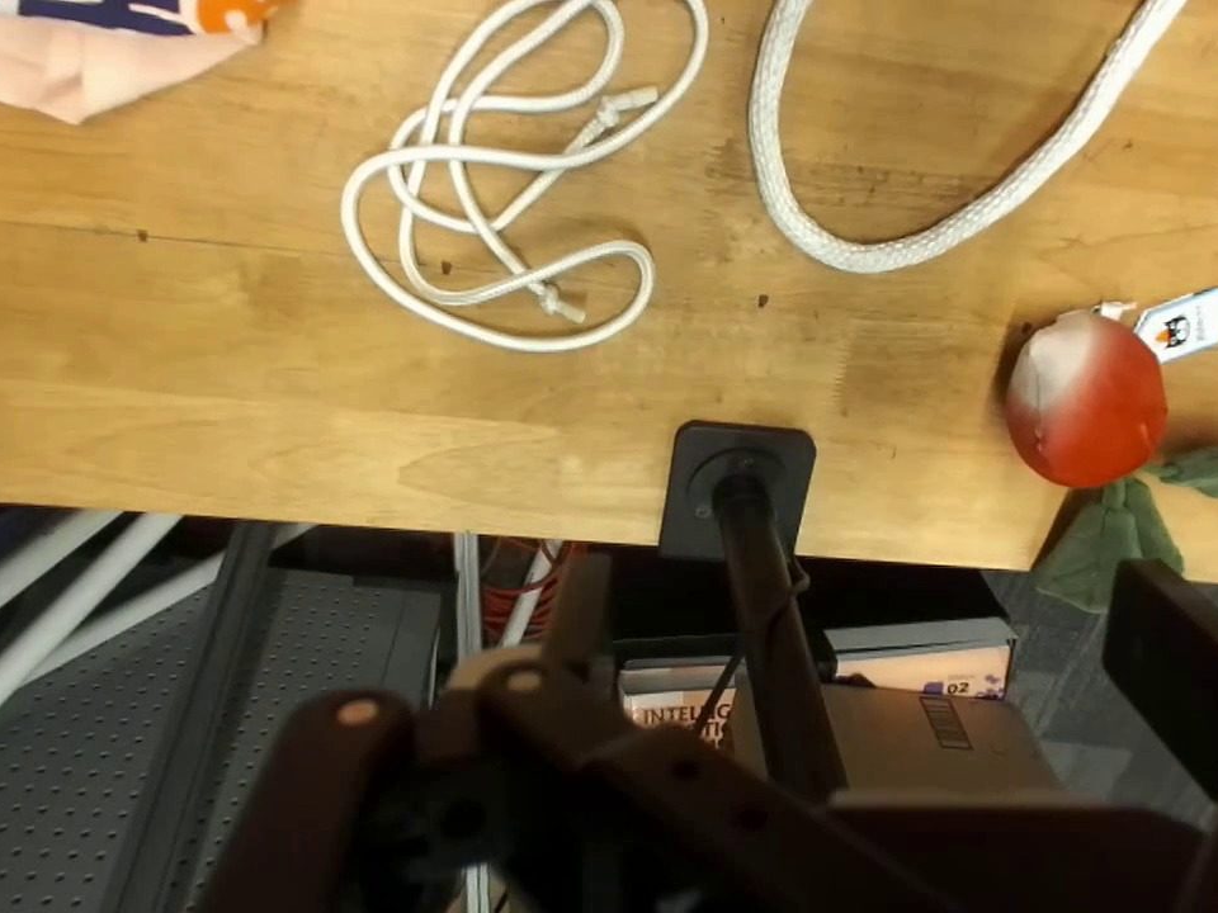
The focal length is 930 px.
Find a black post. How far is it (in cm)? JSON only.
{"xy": [793, 724], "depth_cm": 34.6}
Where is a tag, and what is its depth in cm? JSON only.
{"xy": [1183, 325], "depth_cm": 48.8}
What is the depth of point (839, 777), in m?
0.327
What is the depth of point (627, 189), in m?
0.433
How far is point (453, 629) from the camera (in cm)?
152.3
